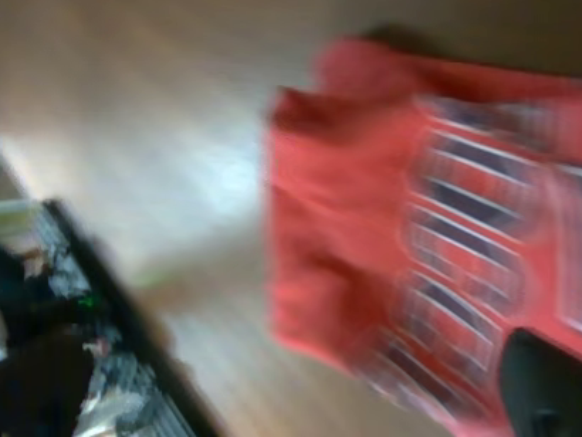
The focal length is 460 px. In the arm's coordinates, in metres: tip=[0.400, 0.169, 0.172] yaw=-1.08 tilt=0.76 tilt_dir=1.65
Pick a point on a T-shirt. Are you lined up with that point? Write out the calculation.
T-shirt: at (504, 200)
Going straight down, the gripper lands at: (501, 230)
Offset right in the picture ≈ 0.001 m
Offset up in the picture ≈ 0.012 m
Picture right, in the arm's axes = (cos(yaw), sin(yaw)) = (cos(-1.08), sin(-1.08)) = (0.471, -0.882)
Picture up, in the arm's axes = (-sin(yaw), cos(yaw)) = (0.882, 0.471)
Move = offset right × picture right + offset up × picture up = 0.001 × (0.471, -0.882) + 0.012 × (0.882, 0.471) = (0.011, 0.005) m
Target = tip + move = (0.400, 0.169) + (0.011, 0.005) = (0.411, 0.174) m
Length of the move = √(0.011² + 0.005²) = 0.012 m
Lined up (within 0.02 m)? 0.012 < 0.02, so yes
